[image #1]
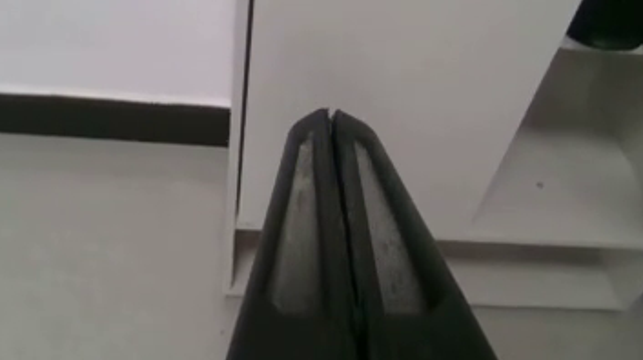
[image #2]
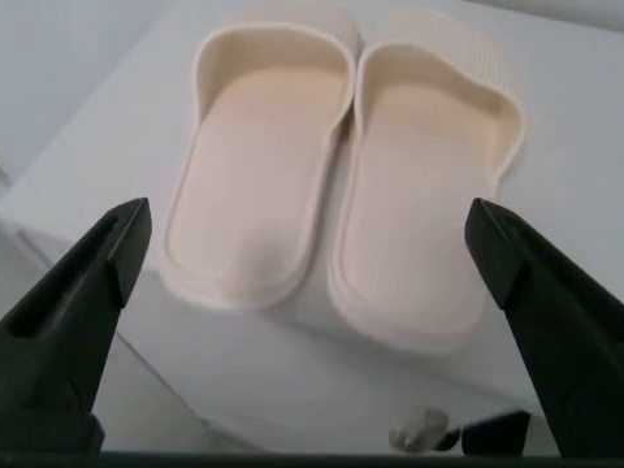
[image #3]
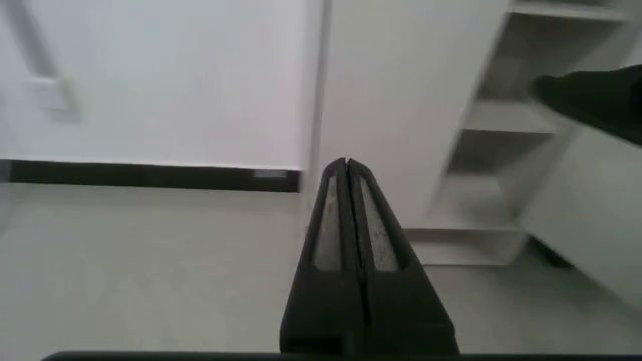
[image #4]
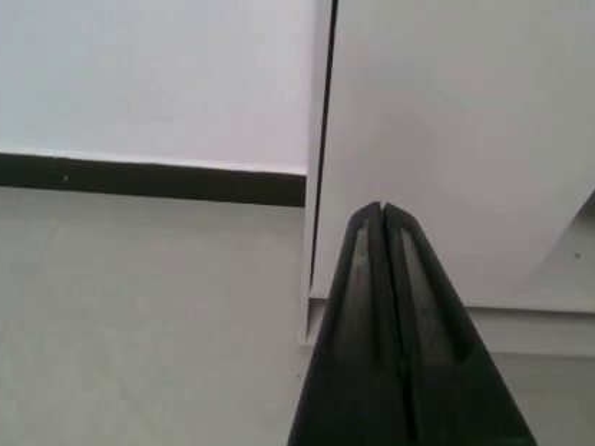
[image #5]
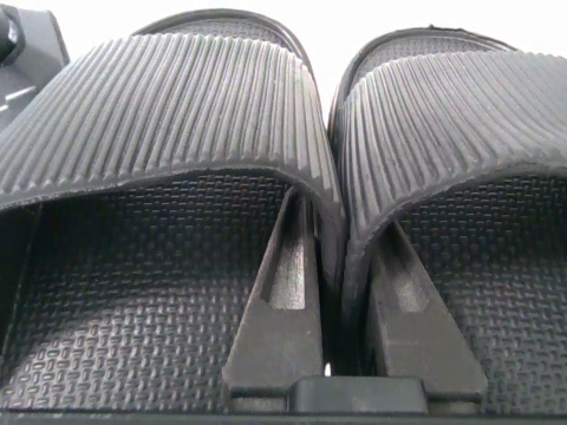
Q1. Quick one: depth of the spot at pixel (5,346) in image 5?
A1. about 3.7 inches

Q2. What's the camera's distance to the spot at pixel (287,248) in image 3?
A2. about 33.3 inches

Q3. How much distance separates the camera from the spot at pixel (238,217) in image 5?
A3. about 4.4 inches

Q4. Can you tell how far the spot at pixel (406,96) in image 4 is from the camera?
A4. about 14.0 inches

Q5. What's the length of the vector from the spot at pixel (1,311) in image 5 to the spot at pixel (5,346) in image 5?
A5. about 0.3 inches

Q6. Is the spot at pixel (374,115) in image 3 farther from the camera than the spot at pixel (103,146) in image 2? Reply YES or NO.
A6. YES

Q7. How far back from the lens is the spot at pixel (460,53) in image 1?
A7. about 20.2 inches

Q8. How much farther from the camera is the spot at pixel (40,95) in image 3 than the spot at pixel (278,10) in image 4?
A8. 6.4 inches

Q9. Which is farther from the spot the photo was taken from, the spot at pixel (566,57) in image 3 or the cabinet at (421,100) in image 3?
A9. the spot at pixel (566,57) in image 3

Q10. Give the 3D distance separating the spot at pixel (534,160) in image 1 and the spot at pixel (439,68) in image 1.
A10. about 13.0 inches

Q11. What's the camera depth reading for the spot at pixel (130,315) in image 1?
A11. about 28.0 inches

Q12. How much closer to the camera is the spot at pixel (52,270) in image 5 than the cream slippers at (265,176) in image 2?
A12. 4.6 inches

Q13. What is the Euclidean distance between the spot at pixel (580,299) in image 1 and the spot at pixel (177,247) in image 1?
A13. about 22.1 inches

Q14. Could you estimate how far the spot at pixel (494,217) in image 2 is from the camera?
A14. about 4.6 inches

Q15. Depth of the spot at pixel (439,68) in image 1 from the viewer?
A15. about 20.6 inches

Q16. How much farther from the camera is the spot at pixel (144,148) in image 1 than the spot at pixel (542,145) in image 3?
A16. 6.2 inches

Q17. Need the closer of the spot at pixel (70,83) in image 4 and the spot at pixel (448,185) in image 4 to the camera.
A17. the spot at pixel (448,185) in image 4

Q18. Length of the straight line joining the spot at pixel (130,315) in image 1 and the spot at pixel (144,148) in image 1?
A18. about 10.7 inches

